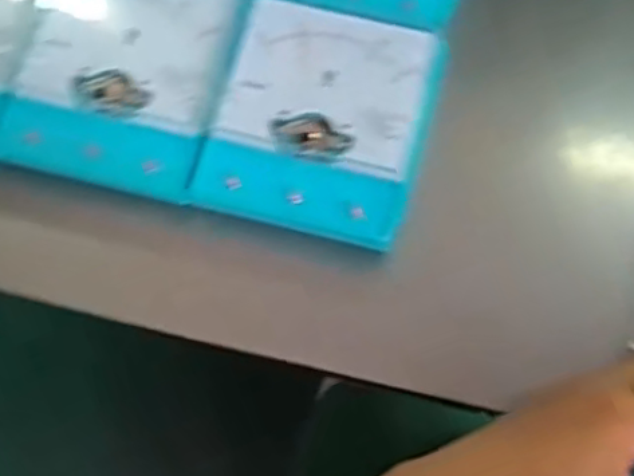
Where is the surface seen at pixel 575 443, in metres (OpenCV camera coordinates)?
(0.101, 0.080, 0.314)

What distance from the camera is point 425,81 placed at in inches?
15.65

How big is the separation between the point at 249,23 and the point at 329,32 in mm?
40

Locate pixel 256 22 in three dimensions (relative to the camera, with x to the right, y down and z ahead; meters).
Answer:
(-0.030, -0.108, 0.411)

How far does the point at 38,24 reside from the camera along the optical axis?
0.415 metres

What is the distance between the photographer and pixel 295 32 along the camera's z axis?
1.338ft

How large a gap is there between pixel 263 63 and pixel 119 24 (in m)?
0.077

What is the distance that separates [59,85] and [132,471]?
80.0 cm

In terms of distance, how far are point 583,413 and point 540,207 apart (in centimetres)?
13.9

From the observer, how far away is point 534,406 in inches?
12.85

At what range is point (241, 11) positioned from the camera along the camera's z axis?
414mm

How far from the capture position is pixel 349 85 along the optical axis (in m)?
0.396

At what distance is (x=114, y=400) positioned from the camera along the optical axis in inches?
42.00

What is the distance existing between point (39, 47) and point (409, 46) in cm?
18.3

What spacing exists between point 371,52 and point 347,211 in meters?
0.081

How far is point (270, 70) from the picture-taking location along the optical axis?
40.3 cm

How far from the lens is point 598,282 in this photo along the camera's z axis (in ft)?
1.349

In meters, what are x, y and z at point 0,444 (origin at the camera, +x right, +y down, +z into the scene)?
(-0.425, 0.278, 1.102)
